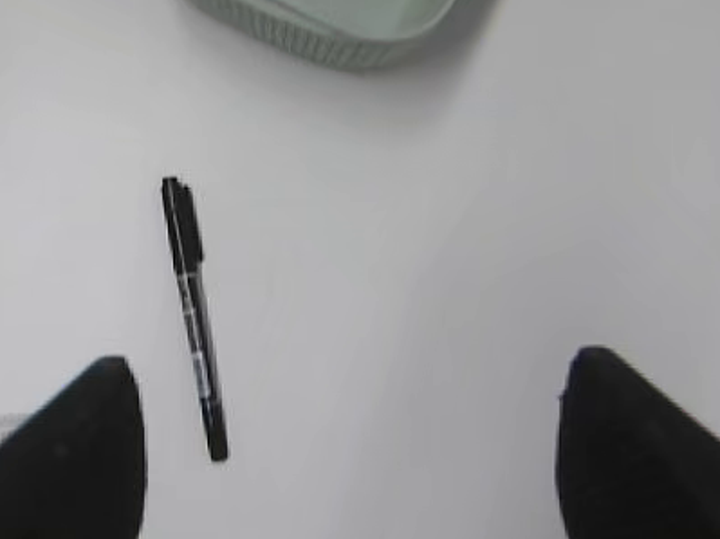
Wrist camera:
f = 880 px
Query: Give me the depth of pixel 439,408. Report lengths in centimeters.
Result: 44.0 cm
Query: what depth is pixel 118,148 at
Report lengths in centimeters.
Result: 42.6 cm
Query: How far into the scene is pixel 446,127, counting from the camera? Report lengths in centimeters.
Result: 44.9 cm
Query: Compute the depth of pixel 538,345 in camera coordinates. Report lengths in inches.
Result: 17.7 in
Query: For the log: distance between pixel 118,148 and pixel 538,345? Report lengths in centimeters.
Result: 22.9 cm
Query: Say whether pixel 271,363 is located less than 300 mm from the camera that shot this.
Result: No
